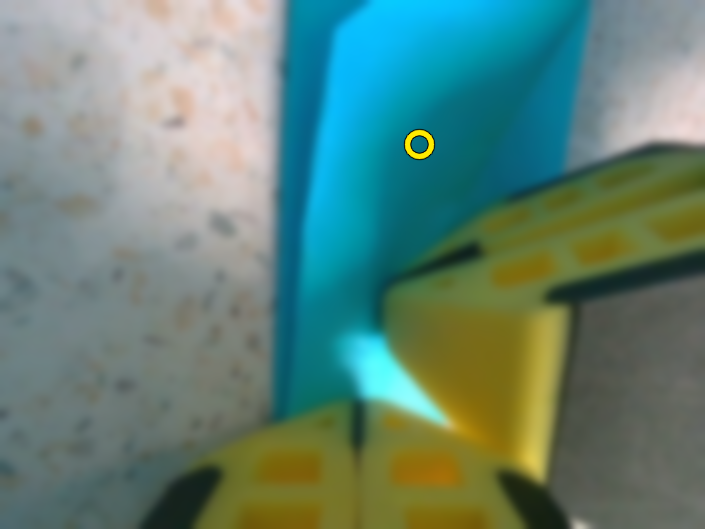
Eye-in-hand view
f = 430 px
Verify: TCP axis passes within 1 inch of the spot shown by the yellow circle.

No

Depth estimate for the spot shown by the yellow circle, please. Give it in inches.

3.3

